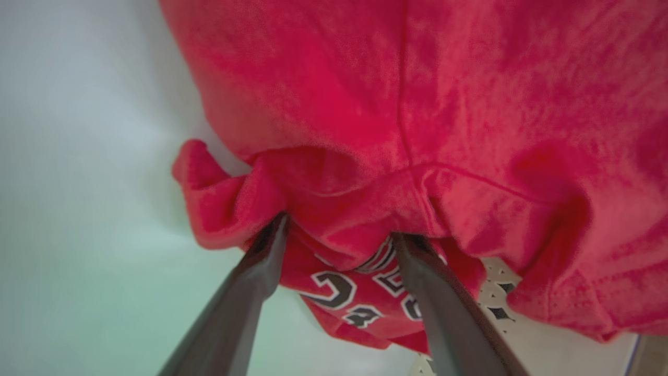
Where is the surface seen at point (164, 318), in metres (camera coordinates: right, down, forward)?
(-0.078, 0.055, 0.114)

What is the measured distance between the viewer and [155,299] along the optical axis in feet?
0.360

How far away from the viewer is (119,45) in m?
0.072

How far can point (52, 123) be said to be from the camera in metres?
0.075

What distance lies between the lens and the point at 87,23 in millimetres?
68

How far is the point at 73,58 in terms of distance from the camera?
0.070 m

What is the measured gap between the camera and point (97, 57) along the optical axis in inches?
2.84

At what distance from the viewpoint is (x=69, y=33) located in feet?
0.221

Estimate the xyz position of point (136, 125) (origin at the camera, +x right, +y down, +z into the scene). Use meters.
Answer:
(-0.067, -0.025, 0.084)

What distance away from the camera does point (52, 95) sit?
0.072m

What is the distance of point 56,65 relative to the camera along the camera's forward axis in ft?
0.227
